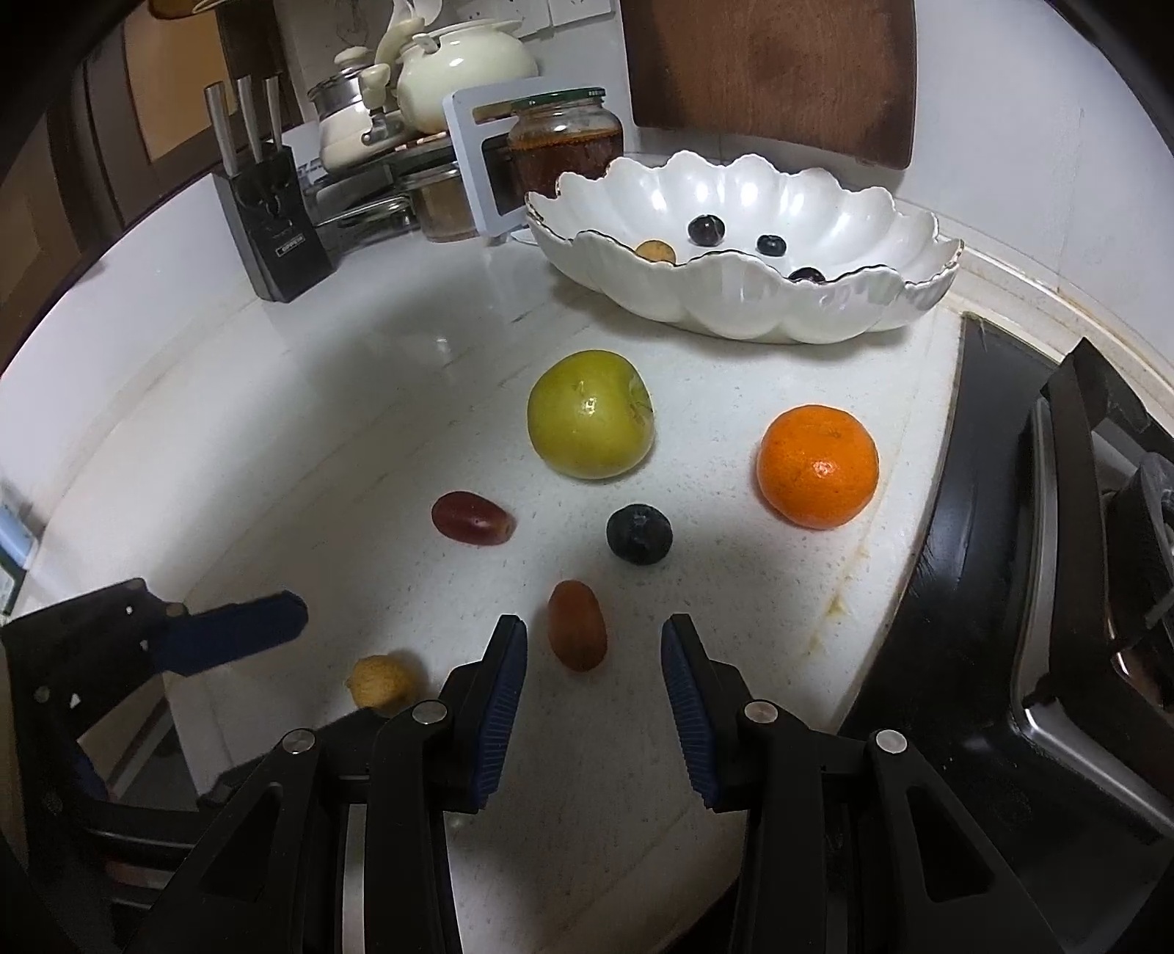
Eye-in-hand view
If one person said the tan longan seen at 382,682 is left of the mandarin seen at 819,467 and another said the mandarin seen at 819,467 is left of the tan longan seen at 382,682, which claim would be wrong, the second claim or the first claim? the second claim
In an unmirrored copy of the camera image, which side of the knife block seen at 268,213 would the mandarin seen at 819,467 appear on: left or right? right
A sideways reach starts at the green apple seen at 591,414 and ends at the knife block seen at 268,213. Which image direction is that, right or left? left
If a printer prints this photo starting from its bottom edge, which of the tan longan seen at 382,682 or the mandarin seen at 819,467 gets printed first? the tan longan
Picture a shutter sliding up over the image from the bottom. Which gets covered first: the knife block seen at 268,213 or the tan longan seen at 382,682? the tan longan
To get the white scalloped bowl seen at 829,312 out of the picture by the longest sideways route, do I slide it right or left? left
